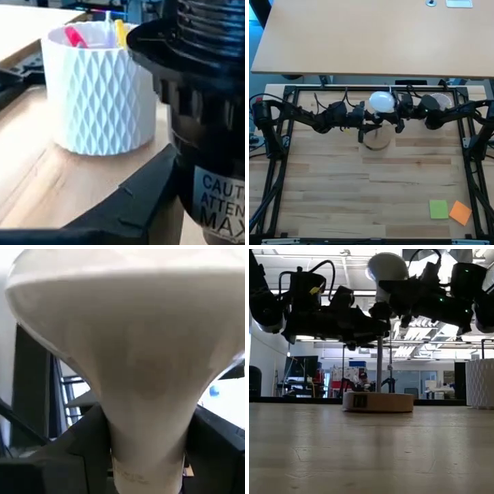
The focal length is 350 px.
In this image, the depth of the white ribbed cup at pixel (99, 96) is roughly 360 mm.
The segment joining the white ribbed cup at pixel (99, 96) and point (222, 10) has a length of 301 mm.
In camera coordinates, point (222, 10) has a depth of 62 mm.
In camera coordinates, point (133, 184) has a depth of 77 mm.
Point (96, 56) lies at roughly 340 mm from the camera.
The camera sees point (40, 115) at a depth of 492 mm.
